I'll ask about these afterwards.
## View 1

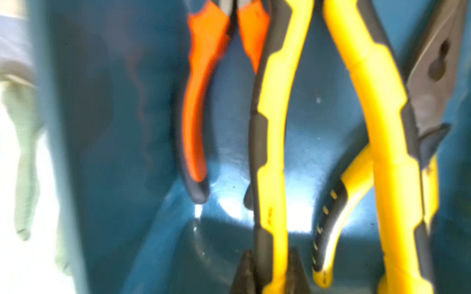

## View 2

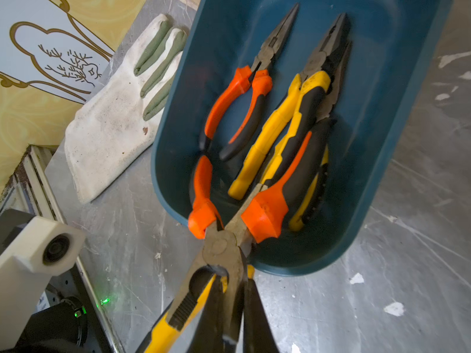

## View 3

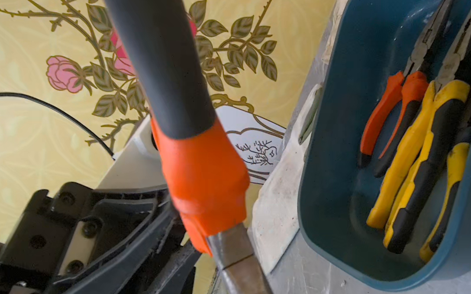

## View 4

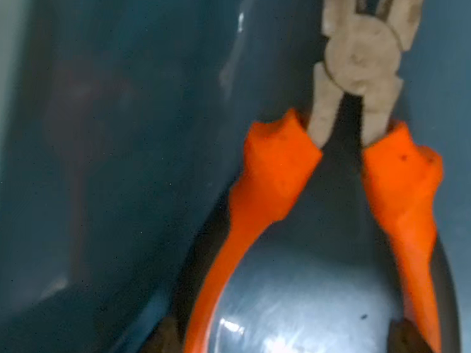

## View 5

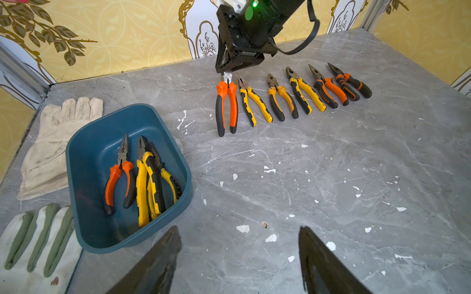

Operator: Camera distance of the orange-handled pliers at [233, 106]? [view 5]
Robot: Approximately 34.7 centimeters.
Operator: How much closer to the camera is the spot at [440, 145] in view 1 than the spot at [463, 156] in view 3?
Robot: 7.8 centimeters.
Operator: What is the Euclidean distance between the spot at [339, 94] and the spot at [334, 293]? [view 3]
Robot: Approximately 19.0 centimeters.
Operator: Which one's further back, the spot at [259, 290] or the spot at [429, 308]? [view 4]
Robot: The spot at [259, 290].
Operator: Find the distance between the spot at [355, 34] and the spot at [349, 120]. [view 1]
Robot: Approximately 5.2 centimeters.
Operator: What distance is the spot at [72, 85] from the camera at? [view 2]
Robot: Approximately 34.0 centimeters.
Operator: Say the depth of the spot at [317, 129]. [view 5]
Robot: Approximately 38.6 centimeters.
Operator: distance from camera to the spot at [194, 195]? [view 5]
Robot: Approximately 31.0 centimeters.
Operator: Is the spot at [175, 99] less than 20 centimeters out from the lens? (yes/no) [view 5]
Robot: No.
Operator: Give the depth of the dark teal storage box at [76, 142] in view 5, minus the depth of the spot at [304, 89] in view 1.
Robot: 20.0 centimeters.
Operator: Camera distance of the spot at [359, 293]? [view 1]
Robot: Approximately 13.0 centimeters.
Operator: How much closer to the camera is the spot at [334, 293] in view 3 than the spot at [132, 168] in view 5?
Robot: 4.9 centimeters.
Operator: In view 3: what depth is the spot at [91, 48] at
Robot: Approximately 47.9 centimeters.
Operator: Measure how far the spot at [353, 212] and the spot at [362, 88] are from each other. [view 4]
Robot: Approximately 3.6 centimeters.
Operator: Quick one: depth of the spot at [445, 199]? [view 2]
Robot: Approximately 15.0 centimeters.
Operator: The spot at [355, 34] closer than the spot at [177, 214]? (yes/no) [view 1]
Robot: Yes.
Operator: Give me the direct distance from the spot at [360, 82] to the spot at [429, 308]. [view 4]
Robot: Approximately 5.1 centimeters.
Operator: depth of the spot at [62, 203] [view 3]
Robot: Approximately 16.2 centimeters.
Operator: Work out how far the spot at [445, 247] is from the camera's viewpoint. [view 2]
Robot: Approximately 14.7 centimeters.
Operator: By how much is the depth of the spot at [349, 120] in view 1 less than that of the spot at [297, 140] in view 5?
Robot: 26.2 centimeters.
